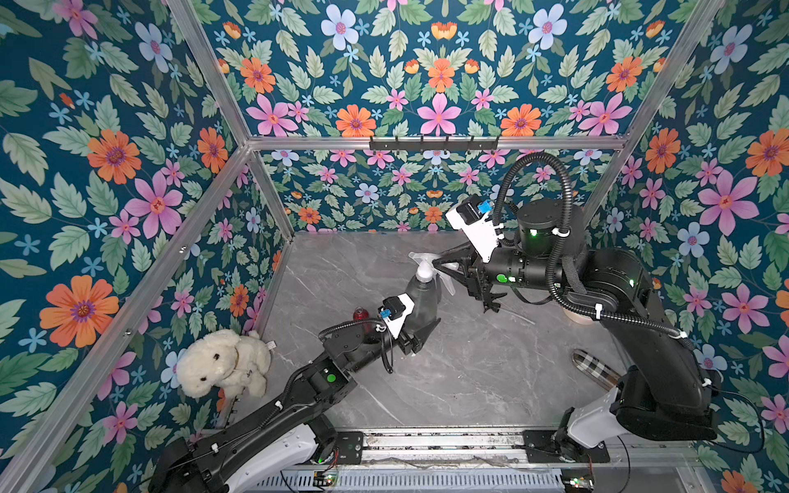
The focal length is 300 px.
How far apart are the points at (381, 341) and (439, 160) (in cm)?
67.5
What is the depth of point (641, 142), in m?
0.921
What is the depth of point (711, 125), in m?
0.699
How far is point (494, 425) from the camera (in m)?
0.800
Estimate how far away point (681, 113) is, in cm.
77.9
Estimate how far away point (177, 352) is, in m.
0.716
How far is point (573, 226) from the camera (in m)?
0.329
